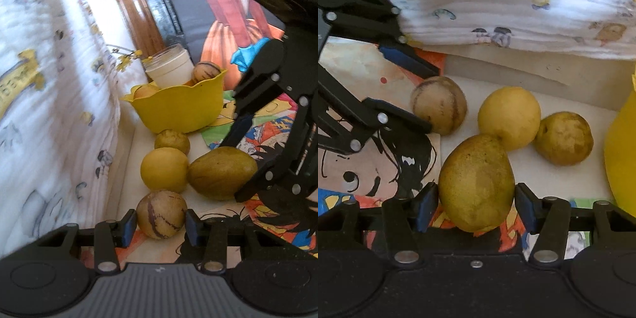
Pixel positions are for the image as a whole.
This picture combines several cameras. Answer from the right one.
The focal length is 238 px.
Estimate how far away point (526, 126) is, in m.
0.18
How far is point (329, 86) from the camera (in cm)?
11.9
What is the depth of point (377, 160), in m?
0.17
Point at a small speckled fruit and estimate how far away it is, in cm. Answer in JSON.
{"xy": [564, 138], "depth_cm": 19.2}
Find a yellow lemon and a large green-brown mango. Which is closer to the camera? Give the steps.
Yellow lemon: pixel (509, 117), depth ≈ 18.0 cm
Large green-brown mango: pixel (477, 182), depth ≈ 12.7 cm
Comparison: 12.7 < 18.0
Closer: large green-brown mango
